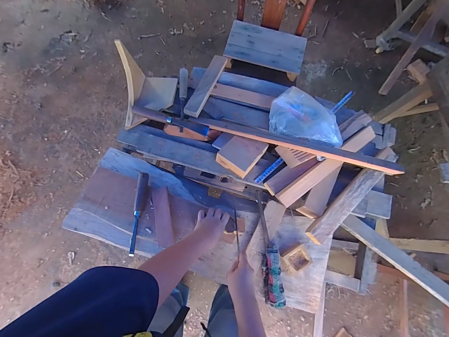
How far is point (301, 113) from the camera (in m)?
0.656
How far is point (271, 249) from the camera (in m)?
0.649
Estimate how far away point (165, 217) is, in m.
0.652
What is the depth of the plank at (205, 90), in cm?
73.7
